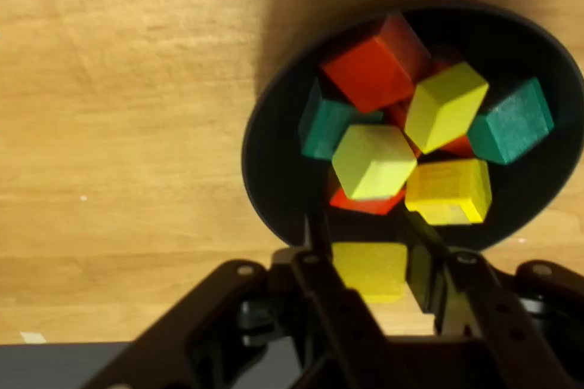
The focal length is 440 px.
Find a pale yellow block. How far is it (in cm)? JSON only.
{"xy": [373, 159], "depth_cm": 22.5}
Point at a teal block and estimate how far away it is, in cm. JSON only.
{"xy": [516, 124], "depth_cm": 22.2}
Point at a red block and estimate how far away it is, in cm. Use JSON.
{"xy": [370, 73], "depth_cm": 20.9}
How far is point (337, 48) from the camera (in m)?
0.214
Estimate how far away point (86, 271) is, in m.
0.398
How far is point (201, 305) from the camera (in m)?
0.103
